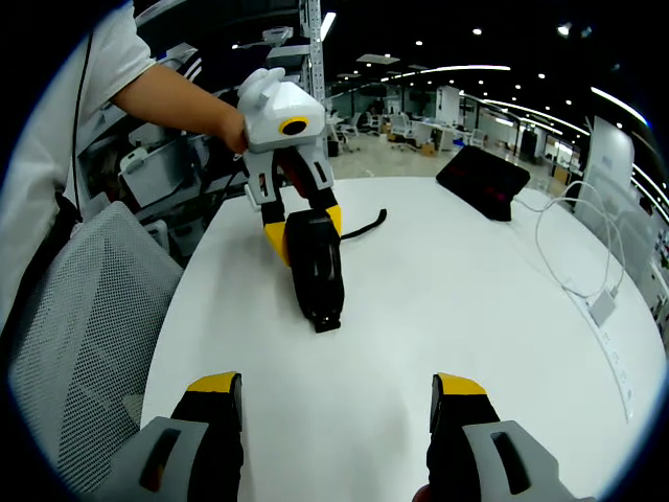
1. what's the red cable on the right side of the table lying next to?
the cable there is actually white, not red, and it lies near a black item on the table.
2. What's the depth of the point at (315,268) in this frame?
~189 mm
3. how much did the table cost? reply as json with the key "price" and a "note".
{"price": null, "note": "can't tell the price from a photo"}
4. Say whether the surface at (329,437) sits closer to the lens than the surface at (447,385) does.
no
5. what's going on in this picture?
someone is using a white and yellow hand-held gripper to hold a black object over a white table in a big office-like room.
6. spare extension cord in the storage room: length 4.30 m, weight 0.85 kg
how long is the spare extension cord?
4.30 m
7. Of the point at (327,323) and the surface at (256,213), which is a longer way from the camera?
the surface at (256,213)
